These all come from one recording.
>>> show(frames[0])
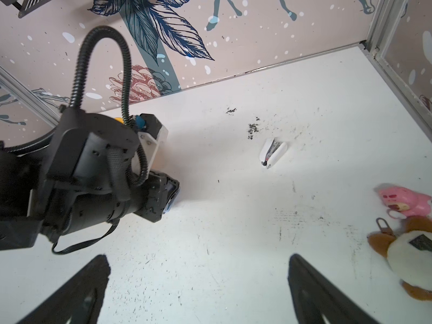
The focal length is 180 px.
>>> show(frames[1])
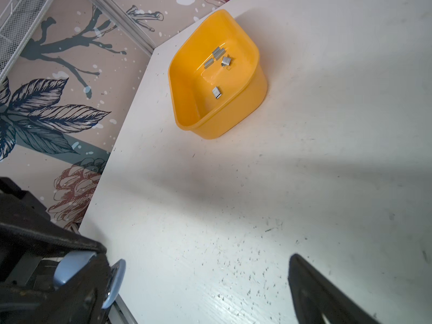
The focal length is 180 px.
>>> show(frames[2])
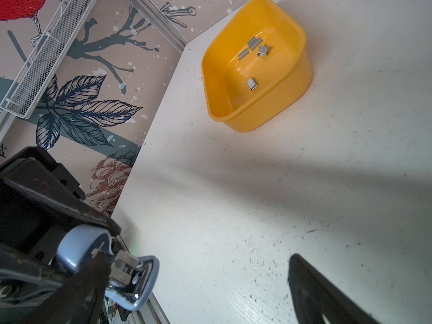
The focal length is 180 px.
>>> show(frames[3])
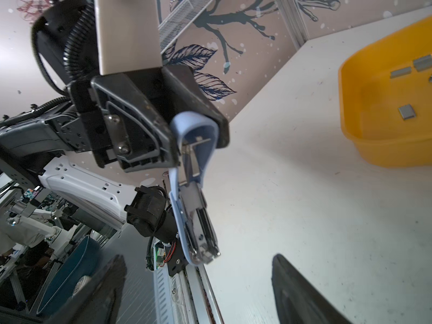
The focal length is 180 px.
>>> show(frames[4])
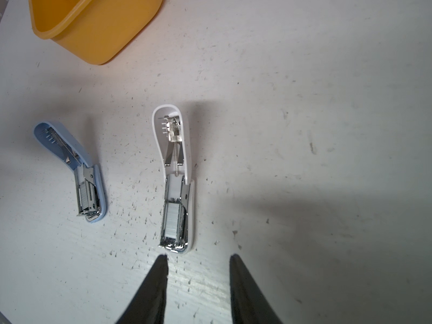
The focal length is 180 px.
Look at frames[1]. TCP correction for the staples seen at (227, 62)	right by 6.5 cm; up by 8.6 cm
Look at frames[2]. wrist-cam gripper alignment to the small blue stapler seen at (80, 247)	left by 6.1 cm; up by 0.6 cm
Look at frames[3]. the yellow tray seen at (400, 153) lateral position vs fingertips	right by 25.1 cm
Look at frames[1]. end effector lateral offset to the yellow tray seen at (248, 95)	right by 7.6 cm
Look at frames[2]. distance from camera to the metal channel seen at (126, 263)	10.3 cm
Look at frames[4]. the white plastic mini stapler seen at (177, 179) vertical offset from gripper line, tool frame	up by 0.6 cm
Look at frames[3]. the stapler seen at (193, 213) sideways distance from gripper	left by 0.2 cm
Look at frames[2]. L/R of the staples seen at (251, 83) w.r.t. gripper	right
